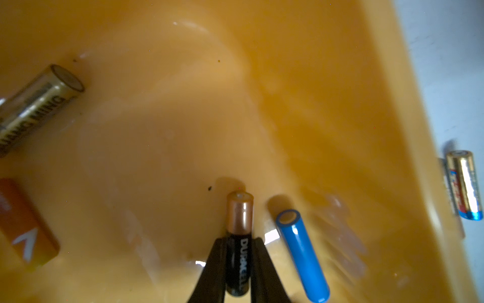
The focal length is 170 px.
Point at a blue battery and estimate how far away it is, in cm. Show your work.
Pixel: (302, 254)
Opposite edges: (292, 261), (315, 252)
Size in pixels = sqrt((315 - 292)**2 + (261 - 252)**2) = 25 px
Real size ~ 1.3 cm
Distance = focal length * real size / size in pixels = 170 * 1.3 / 25 = 8.8 cm
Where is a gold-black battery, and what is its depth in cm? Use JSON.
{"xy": [39, 105], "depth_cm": 7.1}
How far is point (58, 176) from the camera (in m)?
0.09
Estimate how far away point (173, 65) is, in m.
0.08
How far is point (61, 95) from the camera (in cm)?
7.3
